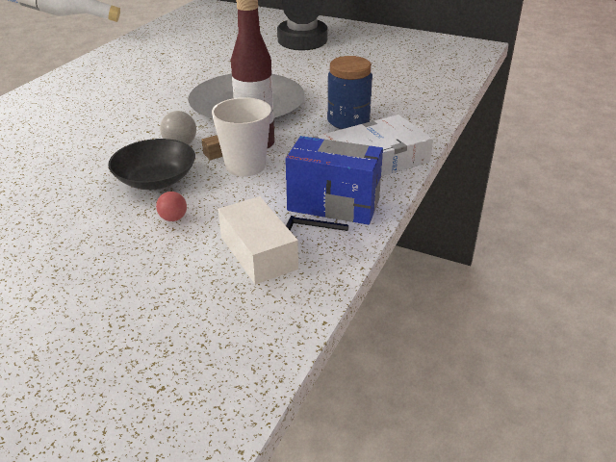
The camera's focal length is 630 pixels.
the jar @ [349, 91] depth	993 millimeters
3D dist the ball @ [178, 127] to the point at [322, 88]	331 millimeters
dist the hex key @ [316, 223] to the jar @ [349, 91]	277 millimeters
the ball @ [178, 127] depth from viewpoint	960 millimeters
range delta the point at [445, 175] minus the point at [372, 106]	491 millimeters
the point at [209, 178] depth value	923 millimeters
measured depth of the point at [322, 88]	1175 millimeters
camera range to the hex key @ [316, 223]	822 millimeters
